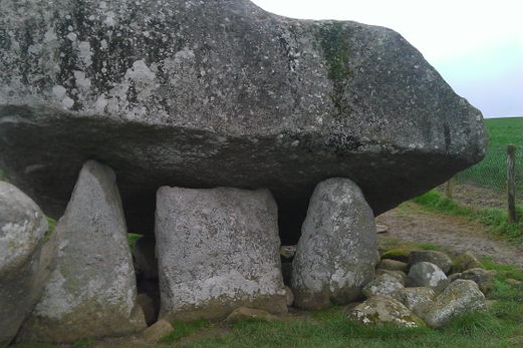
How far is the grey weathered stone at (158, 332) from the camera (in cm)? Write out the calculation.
Edge pixels: (144, 339), (170, 323)
True span ≈ 34.7 cm
Span in pixels = √((170 - 144)² + (339 - 323)²) = 31 px
Focal length ≈ 620 px
Depth = focal length · true span / span in pixels = 620 · 34.7 / 31 = 694.0 cm
